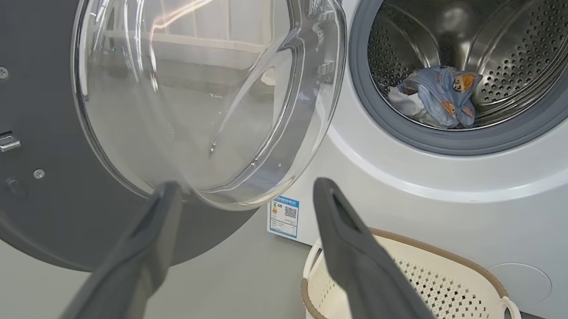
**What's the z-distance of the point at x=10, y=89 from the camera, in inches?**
6.5 in

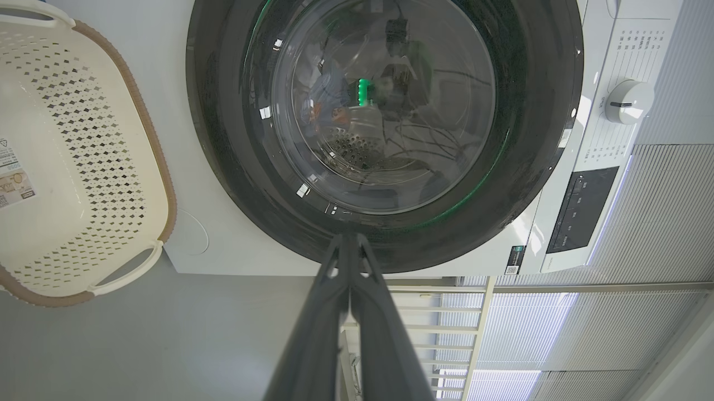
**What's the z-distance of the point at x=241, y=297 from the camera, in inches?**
30.8 in

